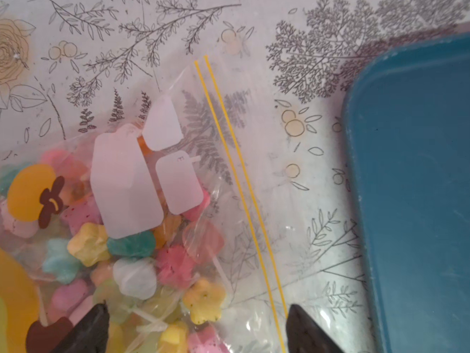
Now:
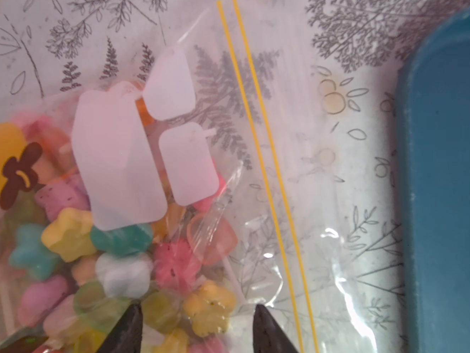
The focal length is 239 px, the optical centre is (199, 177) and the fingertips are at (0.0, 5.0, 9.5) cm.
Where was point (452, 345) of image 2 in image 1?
[410, 322]
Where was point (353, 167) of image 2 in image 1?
[315, 178]
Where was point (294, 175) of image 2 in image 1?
[268, 187]
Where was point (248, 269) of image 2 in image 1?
[236, 267]
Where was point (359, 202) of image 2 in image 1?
[322, 206]
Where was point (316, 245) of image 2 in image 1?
[290, 244]
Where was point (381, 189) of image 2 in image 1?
[340, 193]
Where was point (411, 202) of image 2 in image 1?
[359, 202]
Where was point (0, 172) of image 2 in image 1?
[38, 200]
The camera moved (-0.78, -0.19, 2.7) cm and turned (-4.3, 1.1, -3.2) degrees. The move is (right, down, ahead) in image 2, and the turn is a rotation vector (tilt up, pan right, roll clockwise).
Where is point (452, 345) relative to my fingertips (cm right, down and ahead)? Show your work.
Same point in image 1: (410, 322)
Lens distortion: small
With the camera's turn undone = (410, 322) rotated by (4.3, -1.1, 3.2) degrees = (386, 307)
Shift in x = 386 − 452 = -66 px
Pixels from centre = 386 − 199 = 187 px
Depth = (focal length × move right − pixels from centre × move ahead) ÷ shift = (239 × (-0.78) − 187 × 2.7) ÷ (-66) = (-186.42 − 504.9) ÷ (-66) = -691.32 ÷ (-66) = 10.5 cm
Right of the camera ≈ 11.3 cm
Down from the camera ≈ 6.9 cm
From the fingertips = (right, down, depth) − fingertips = (11.3, 6.9, 10.5) − (0.0, 5.0, 9.5) = (11.3, 1.9, 1.0) cm
Between the fingers? no
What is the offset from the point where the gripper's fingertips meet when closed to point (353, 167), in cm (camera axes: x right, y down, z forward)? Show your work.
Same point in image 1: (315, 178)
Lens distortion: small
With the camera's turn undone = (315, 178) rotated by (4.3, -1.1, 3.2) degrees = (310, 166)
Shift in x = 310 − 353 = -43 px
Pixels from centre = 310 − 199 = 111 px
Depth = (focal length × move right − pixels from centre × move ahead) ÷ shift = (239 × (-0.78) − 111 × 2.7) ÷ (-43) = (-186.42 − 299.7) ÷ (-43) = -486.12 ÷ (-43) = 11.3 cm
Right of the camera = (x − centre x) × depth ÷ focal length = (353 − 199) × 11.3 ÷ 239 = 7.3 cm
Down from the camera = (y − centre y) × depth ÷ focal length = (167 − 177) × 11.3 ÷ 239 = -0.5 cm
From the fingertips = (right, down, depth) − fingertips = (7.3, -0.5, 11.3) − (0.0, 5.0, 9.5) = (7.3, -5.5, 1.8) cm
Between the fingers? no
